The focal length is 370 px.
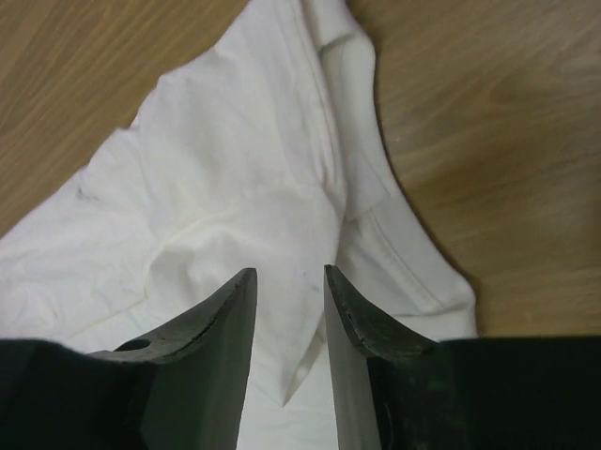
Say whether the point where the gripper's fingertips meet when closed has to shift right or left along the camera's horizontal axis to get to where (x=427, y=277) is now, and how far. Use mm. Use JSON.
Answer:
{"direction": "right", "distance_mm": 73}

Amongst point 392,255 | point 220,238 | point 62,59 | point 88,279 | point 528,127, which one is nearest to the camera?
point 528,127

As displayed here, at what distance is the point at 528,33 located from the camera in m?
0.149

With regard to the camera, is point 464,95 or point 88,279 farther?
point 88,279

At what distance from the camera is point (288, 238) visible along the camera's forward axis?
219 millimetres

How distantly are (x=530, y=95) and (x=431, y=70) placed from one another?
0.043 m

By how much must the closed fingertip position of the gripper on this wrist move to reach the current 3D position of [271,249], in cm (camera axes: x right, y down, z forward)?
(-1.3, -0.6, 7.7)

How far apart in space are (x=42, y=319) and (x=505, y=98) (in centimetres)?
53.1

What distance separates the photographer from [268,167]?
0.701 ft

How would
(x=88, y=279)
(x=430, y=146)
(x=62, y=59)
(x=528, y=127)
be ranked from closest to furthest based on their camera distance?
(x=528, y=127), (x=430, y=146), (x=62, y=59), (x=88, y=279)

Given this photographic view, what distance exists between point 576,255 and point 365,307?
0.125 meters

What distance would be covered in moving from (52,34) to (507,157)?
0.337 metres

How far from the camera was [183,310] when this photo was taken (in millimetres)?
270

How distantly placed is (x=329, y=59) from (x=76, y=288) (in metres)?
0.351

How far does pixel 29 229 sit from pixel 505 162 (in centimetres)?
44.8

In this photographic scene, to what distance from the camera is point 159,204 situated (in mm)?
247

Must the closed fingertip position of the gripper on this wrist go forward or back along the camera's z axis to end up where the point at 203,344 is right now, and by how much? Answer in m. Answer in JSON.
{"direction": "back", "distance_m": 0.075}

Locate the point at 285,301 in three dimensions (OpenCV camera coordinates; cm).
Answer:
(-1.1, 4.6, 23.0)

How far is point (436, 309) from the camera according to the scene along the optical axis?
204mm

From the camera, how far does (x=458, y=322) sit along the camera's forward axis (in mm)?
200

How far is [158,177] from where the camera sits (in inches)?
9.27

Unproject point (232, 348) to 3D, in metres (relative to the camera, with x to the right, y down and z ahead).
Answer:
(-0.018, 0.031, 0.095)

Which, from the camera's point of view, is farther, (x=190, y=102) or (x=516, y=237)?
(x=190, y=102)

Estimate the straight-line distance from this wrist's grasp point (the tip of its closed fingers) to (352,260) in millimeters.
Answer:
80

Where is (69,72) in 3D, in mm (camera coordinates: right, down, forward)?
(-186, -124, 292)

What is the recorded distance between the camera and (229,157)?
219 mm

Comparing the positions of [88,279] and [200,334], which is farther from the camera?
[88,279]
